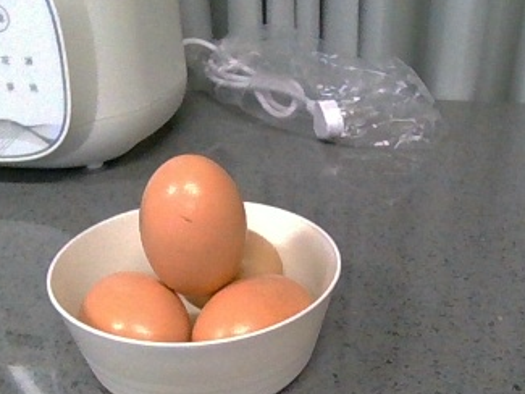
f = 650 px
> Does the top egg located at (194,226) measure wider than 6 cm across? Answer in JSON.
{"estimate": false}
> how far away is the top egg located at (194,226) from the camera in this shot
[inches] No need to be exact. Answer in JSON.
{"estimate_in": 10}
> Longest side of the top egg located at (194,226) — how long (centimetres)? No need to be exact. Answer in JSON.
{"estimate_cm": 6}
